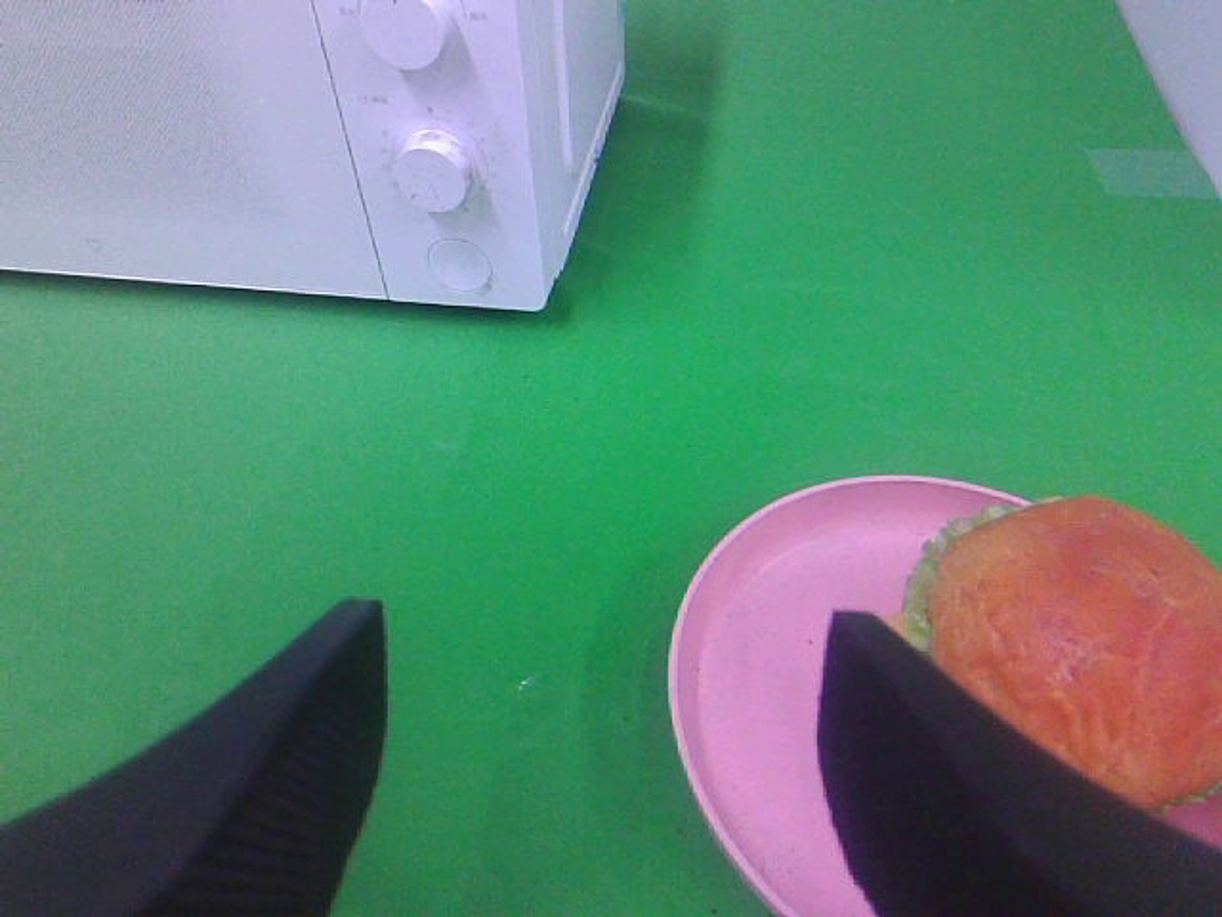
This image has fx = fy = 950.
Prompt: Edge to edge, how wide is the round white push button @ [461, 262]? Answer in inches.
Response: 1.3in

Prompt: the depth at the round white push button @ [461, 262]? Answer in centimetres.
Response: 51.2cm

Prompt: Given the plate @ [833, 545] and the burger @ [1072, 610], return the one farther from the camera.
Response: The plate

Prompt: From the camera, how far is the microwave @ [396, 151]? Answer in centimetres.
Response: 46.6cm

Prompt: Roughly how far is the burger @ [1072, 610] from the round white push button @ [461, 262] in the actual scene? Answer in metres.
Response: 0.347m

